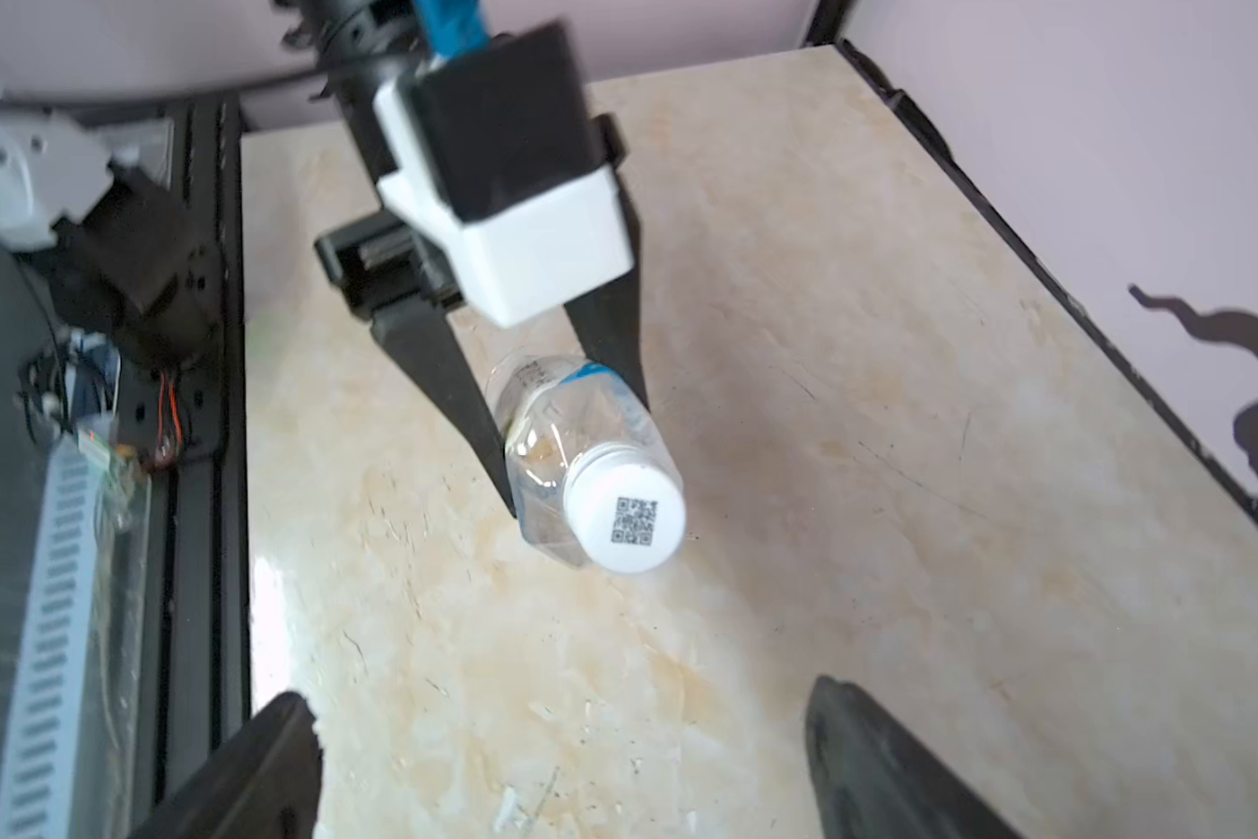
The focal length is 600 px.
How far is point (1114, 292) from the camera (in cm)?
54.6
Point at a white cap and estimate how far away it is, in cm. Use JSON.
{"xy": [624, 507], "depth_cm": 15.6}
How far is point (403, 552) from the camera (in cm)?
40.9
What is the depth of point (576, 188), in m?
0.113
